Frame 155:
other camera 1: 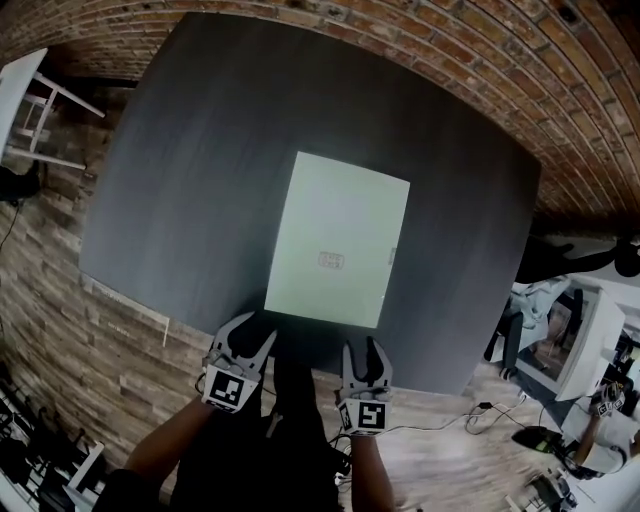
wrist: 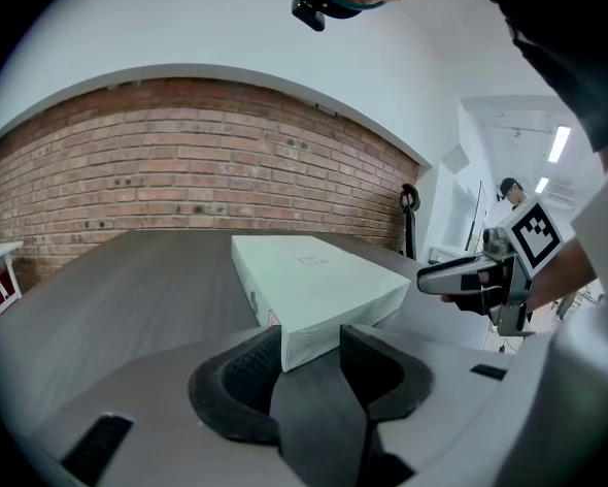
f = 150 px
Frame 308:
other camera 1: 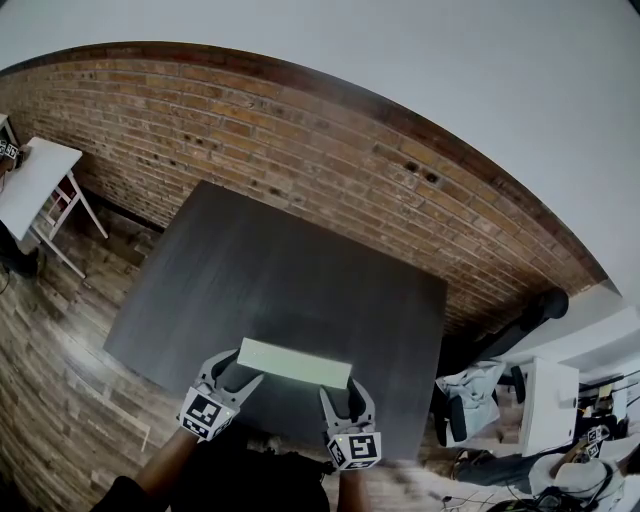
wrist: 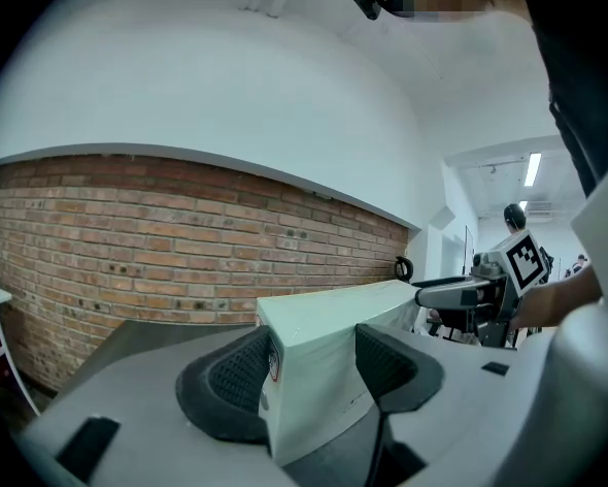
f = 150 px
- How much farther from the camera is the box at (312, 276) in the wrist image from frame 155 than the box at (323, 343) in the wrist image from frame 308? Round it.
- 4 in.
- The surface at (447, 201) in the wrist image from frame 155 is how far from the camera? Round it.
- 43 in.
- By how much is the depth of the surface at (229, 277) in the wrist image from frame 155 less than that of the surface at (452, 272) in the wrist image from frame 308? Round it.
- 58 in.
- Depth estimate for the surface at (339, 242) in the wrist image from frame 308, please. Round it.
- 35 in.
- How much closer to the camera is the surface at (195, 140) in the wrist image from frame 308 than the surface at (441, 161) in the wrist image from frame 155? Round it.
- 19 in.
